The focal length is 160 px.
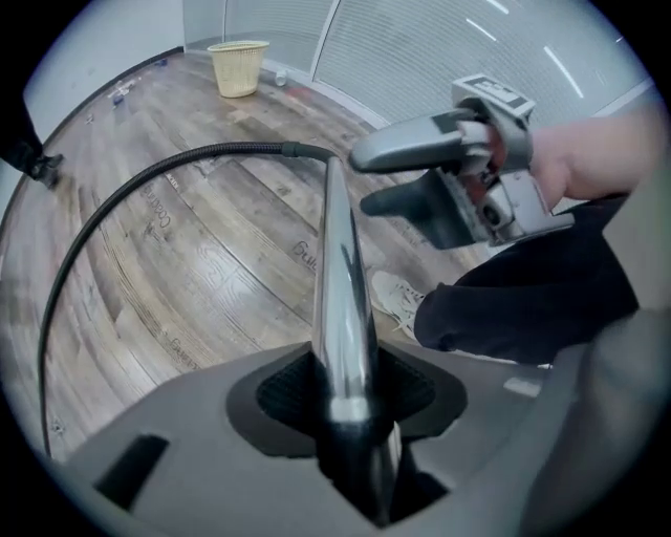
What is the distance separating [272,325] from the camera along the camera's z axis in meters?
0.34

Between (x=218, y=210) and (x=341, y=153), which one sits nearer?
(x=218, y=210)

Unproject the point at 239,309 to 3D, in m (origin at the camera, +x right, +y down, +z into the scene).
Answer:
(-0.233, 0.100, 0.321)

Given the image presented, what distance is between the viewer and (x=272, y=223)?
39.0cm

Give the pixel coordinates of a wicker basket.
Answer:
[238, 67]

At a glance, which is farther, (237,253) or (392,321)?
(392,321)

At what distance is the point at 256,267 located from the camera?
1.165 feet

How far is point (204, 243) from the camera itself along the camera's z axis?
0.32m

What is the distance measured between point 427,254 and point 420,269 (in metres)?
0.07

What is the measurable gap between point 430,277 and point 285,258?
0.50 m

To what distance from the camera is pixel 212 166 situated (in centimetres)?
36.0

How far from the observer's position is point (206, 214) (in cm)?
33.4

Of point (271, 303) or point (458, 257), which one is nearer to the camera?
point (271, 303)

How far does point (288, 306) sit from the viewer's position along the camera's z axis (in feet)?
1.19

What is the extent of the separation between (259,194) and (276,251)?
17.8 centimetres

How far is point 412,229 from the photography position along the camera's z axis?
1.831 ft

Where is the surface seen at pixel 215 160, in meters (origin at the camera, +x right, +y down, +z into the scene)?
(-0.395, -0.332, 0.366)

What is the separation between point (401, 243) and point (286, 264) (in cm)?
37.5
